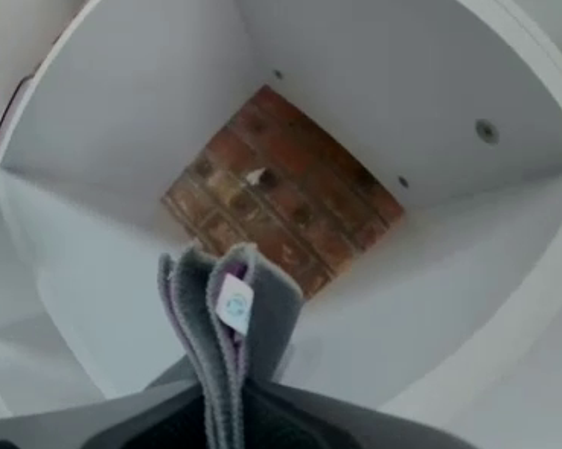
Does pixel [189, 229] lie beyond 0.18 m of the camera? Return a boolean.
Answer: true
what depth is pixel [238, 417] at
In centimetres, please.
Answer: Roughly 7.6 cm from the viewpoint.
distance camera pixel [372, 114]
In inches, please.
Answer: It's 7.6 in away.
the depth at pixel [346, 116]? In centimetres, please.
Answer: About 22.8 cm from the camera.
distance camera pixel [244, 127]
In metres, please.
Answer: About 0.396 m.
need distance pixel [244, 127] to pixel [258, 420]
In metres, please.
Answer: I get 0.414 m.
